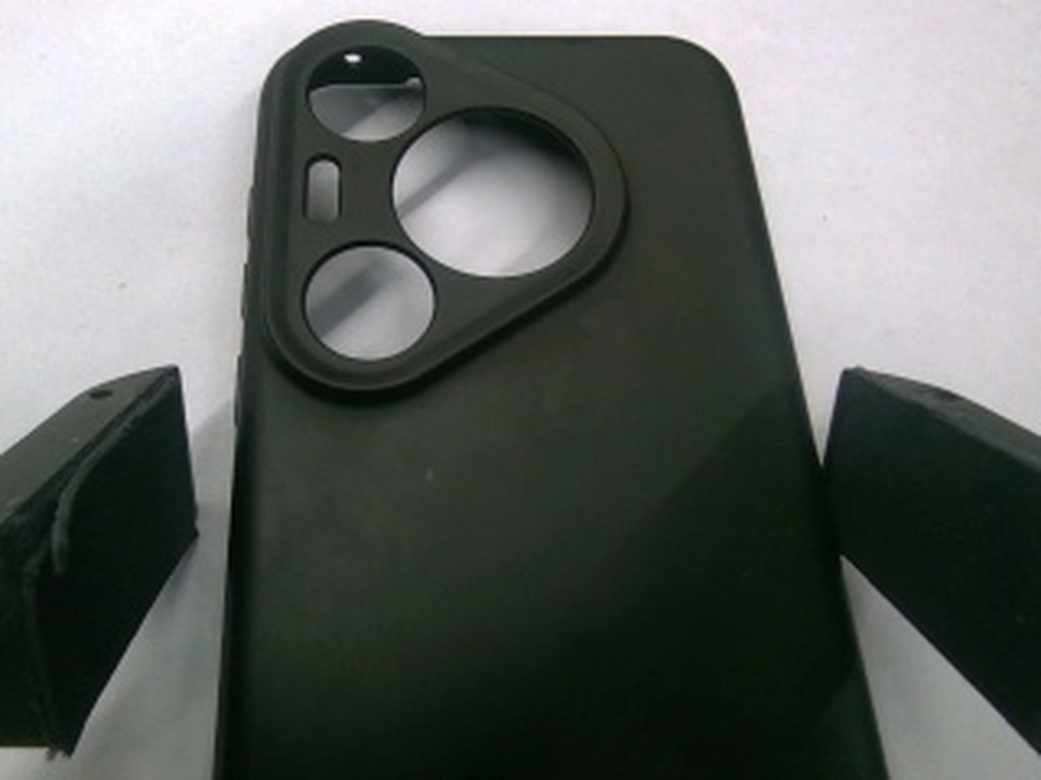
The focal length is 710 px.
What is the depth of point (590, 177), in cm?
10.6
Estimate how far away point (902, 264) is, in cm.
11.6
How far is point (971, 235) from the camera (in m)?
0.118
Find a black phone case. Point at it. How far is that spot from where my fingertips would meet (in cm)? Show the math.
Where the fingertips would meet: pixel (492, 402), depth ≈ 11.2 cm
Black phone case: pixel (538, 602), depth ≈ 8.1 cm
Forward = object depth − fingertip depth = 8.1 − 11.2 = -3.1 cm
Right of the fingertips ≈ 0.3 cm
Down from the fingertips ≈ 2.2 cm
Straight-line distance = √(forward² + right² + down²) = √((-3.1)² + 0.3² + 2.2²) = 3.8 cm
